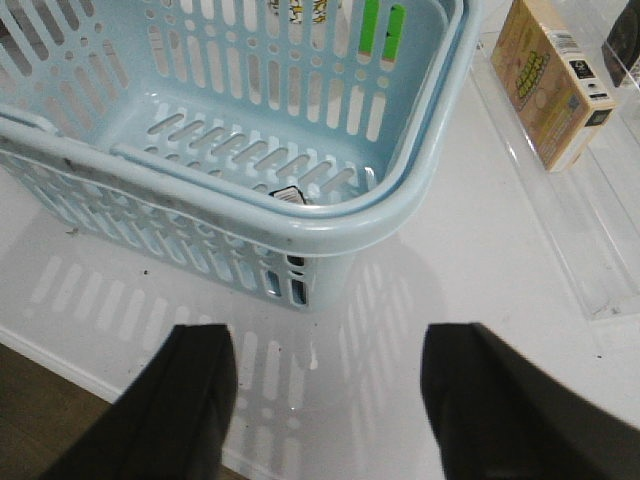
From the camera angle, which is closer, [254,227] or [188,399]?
[188,399]

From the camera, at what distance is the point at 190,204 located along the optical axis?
216 mm

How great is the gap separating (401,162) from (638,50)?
291mm

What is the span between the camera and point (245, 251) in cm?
29.8

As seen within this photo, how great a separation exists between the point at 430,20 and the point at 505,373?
28.7 centimetres

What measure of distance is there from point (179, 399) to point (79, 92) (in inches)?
15.53

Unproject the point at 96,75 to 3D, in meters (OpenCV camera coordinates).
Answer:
(-0.187, -0.129, 0.421)

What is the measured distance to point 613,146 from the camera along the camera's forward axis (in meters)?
0.485

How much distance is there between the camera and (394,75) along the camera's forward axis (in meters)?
0.374

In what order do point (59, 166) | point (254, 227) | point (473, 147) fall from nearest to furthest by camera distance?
1. point (254, 227)
2. point (59, 166)
3. point (473, 147)

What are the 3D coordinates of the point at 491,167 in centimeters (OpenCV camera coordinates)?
(16.5, -5.7, 46.7)

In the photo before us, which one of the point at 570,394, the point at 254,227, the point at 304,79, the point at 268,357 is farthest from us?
the point at 304,79

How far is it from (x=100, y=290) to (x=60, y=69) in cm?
17.5

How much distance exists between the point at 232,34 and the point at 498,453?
39.8cm

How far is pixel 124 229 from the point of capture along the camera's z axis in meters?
0.360

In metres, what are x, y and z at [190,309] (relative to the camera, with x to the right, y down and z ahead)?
(-0.099, 0.063, 0.385)

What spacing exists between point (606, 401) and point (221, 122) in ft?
1.293

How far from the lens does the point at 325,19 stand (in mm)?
365

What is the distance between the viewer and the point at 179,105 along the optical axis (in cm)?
48.3

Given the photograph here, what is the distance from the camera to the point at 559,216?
441mm

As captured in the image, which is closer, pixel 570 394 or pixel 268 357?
pixel 570 394

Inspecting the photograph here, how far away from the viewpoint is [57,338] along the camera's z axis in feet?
1.214

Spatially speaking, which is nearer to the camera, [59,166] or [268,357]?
[59,166]
